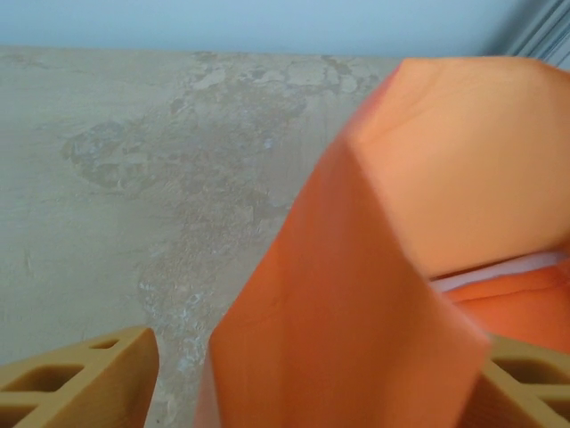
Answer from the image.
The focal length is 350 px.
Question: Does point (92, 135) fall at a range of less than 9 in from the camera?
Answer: No

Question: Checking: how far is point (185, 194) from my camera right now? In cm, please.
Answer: 28.5 cm

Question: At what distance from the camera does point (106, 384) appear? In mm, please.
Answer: 70 mm

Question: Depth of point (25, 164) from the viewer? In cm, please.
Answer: 26.3 cm

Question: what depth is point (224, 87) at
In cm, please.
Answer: 37.9 cm

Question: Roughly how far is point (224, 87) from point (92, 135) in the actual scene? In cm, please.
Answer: 14.8 cm

